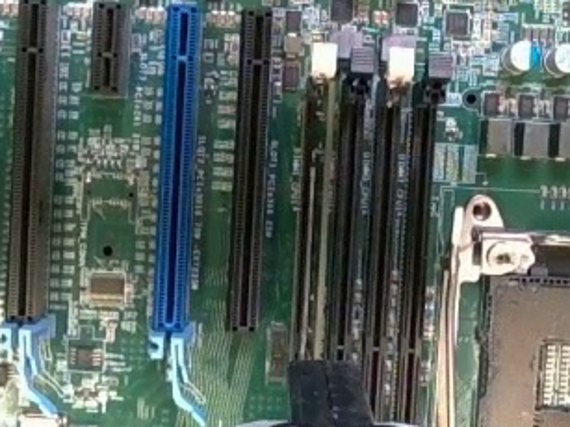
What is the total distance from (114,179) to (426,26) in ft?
0.324

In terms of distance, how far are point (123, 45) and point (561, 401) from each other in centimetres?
16.2

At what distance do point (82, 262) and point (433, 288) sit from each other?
10.1 cm

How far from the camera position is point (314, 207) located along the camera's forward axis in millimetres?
209

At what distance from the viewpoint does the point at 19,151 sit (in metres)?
0.198

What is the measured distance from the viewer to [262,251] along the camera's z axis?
0.209 m

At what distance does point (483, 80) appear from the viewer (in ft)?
0.688

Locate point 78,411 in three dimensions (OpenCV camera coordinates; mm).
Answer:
(-59, 56, 210)

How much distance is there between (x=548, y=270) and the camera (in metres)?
0.214

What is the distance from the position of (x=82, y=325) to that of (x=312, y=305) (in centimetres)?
6.6

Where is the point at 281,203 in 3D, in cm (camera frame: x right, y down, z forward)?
(-0.1, -0.3, 20.9)

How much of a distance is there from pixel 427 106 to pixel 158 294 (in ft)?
0.299

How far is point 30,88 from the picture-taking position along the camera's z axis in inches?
7.74

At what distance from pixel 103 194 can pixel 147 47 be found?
0.043 meters

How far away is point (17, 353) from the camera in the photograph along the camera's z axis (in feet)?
0.682

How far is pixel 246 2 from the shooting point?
204mm

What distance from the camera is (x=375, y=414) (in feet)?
0.694

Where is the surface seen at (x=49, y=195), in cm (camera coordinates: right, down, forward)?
(-6.6, -0.5, 20.3)
